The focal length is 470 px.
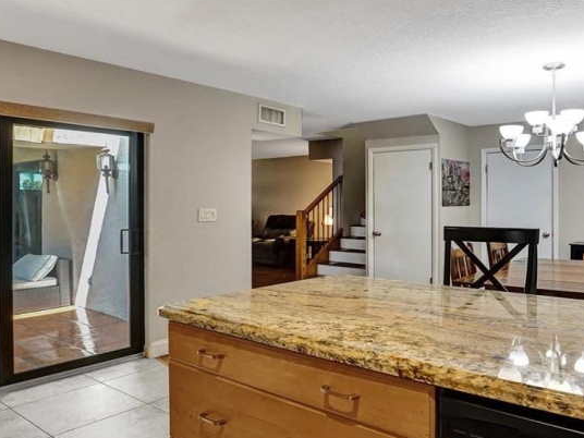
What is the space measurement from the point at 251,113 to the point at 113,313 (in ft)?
7.17

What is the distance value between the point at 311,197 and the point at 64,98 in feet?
24.8

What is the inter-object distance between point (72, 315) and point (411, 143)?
4146 millimetres

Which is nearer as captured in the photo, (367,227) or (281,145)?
(367,227)

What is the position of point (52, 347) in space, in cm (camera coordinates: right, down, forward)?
(-175, 94, 365)

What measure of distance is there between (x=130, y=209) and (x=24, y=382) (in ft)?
4.65

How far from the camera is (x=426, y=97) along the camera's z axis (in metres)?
4.59

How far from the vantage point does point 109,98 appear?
144 inches

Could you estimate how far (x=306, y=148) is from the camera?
364 inches

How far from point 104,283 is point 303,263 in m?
3.19

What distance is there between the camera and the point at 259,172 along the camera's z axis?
37.9ft

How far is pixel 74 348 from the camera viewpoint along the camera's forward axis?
3746 mm

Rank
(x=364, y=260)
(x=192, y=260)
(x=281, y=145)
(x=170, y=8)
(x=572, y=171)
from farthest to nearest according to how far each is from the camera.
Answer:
(x=281, y=145) > (x=364, y=260) > (x=572, y=171) > (x=192, y=260) > (x=170, y=8)

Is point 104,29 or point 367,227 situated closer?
point 104,29

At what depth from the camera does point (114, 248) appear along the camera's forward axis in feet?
12.8

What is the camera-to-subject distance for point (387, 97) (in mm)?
4628

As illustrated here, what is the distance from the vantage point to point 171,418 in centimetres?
164

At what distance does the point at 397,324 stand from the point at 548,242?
514cm

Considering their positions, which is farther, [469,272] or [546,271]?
[469,272]

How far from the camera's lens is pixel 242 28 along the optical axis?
2.87 meters

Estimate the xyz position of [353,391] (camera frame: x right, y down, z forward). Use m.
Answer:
(0.15, 0.41, 1.14)

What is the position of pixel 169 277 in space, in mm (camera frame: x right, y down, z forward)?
(-1016, 485, 4059)

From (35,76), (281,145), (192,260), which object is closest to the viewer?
(35,76)
